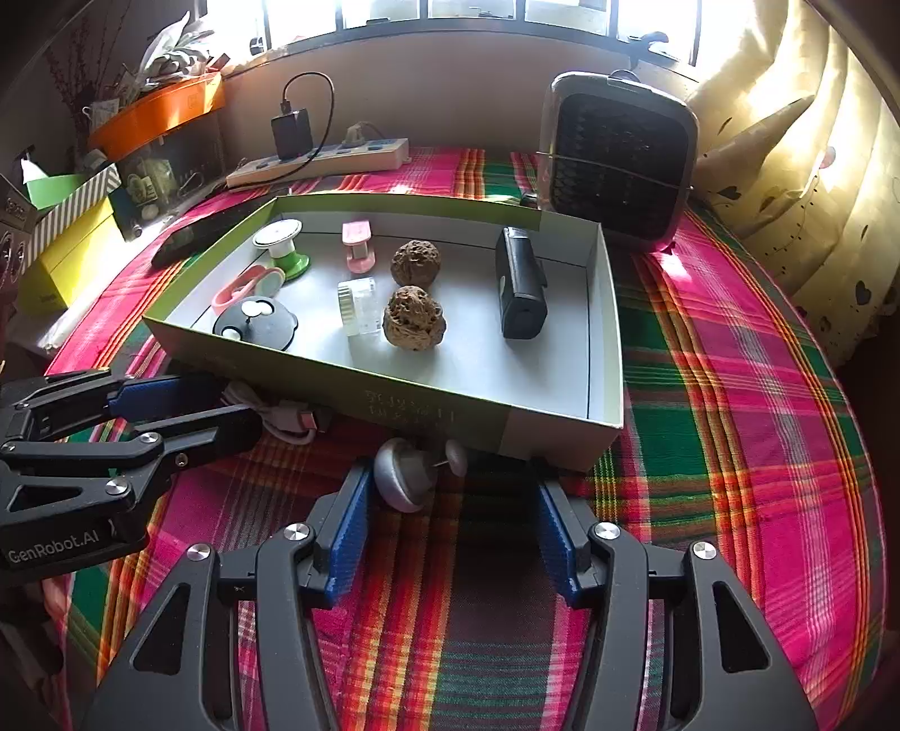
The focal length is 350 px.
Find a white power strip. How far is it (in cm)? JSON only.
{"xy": [373, 156], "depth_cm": 33.9}
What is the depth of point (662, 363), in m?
0.162
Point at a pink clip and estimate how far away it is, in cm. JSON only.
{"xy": [360, 257], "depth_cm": 20.1}
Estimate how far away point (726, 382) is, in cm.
15.3
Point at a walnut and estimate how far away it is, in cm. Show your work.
Pixel: (414, 323)
Endpoints: (384, 312), (445, 324)
Size in the image = sqrt((445 - 384)^2 + (324 - 312)^2) = 62 px
Physical size: about 2.8 cm
Depth = focal length * physical size / size in the image = 350 * 2.8 / 62 = 15.8 cm
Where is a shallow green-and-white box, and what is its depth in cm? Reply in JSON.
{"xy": [548, 394], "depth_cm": 14.8}
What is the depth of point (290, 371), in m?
0.125
